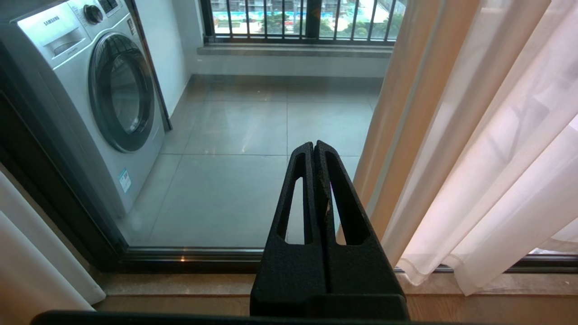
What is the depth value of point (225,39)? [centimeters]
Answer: 194.3 centimeters.
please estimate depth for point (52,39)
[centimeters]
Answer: 82.2 centimeters.
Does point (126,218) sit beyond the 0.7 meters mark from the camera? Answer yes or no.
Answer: yes
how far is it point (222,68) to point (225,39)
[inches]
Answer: My estimate is 7.9 inches.
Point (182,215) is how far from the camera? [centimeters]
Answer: The depth is 131.9 centimeters.
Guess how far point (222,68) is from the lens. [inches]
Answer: It's 80.5 inches away.
